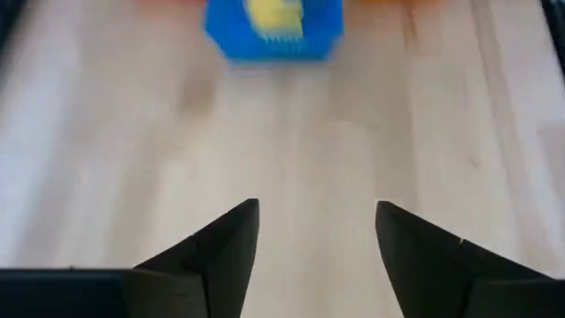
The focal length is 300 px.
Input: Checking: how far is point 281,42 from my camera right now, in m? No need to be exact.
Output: approximately 0.36 meters
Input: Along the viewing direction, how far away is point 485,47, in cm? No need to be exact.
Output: approximately 39 centimeters
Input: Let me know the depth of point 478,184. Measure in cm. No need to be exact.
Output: approximately 32 centimeters
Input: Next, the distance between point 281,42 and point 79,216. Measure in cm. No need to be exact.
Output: approximately 31 centimeters
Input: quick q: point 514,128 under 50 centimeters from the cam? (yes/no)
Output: yes
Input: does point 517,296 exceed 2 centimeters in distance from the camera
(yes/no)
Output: yes
